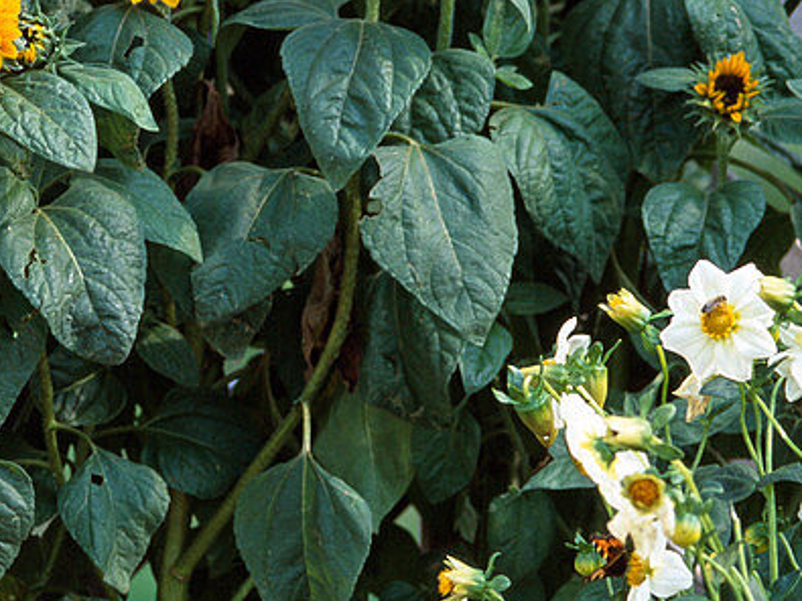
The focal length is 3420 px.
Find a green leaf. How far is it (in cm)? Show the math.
Location: (445, 228)
Edge pixels: (423, 147), (476, 338)
Span in the image = √((476 − 423)² + (338 − 147)²) = 198 px
Actual span ≈ 11.6 cm
Depth = focal length × actual span ÷ span in the image = 3420 × 11.6 ÷ 198 = 200.4 cm
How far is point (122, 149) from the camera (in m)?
2.019
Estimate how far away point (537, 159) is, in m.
2.050
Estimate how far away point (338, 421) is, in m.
2.095
